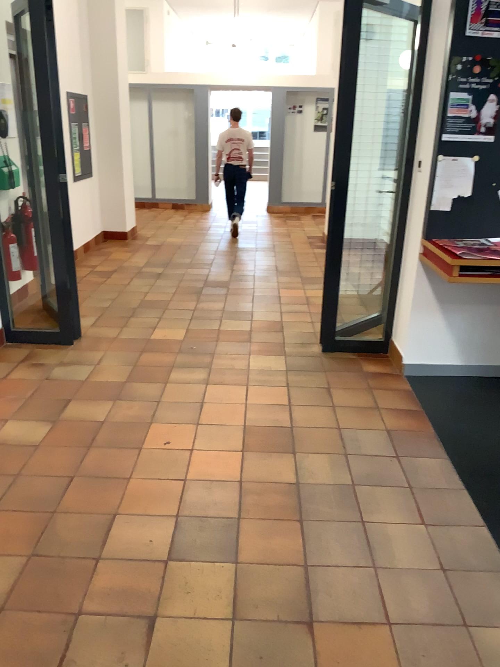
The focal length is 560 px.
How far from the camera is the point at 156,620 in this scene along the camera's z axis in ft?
5.86

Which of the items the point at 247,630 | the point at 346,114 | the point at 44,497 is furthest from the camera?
the point at 346,114

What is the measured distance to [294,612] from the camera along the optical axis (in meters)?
1.83

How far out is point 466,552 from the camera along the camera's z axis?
2.11 metres

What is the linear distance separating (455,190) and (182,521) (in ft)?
7.67

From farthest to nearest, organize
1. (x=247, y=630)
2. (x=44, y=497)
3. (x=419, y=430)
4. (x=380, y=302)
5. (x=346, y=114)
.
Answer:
(x=380, y=302) → (x=346, y=114) → (x=419, y=430) → (x=44, y=497) → (x=247, y=630)

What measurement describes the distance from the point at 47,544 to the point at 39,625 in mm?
369

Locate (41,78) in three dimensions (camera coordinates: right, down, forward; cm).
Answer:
(-129, -155, 346)

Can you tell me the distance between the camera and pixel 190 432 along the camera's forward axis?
2891 mm

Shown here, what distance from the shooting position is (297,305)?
4969 mm

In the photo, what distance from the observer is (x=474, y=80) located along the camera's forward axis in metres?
3.03

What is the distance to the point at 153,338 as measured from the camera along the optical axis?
4137 mm

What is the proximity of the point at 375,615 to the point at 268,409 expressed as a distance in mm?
1443

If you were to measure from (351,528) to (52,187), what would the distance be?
9.45 ft

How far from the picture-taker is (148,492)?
7.89ft

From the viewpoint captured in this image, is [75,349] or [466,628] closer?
[466,628]

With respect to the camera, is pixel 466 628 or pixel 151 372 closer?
pixel 466 628

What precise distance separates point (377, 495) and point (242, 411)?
3.12ft

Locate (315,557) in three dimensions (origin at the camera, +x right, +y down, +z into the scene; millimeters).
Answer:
(246, 859, 2064)

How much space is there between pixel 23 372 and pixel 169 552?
76.9 inches

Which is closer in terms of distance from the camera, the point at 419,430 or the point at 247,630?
the point at 247,630

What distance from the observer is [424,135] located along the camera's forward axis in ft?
10.5

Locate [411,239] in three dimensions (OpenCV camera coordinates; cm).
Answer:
(98, -52, 337)
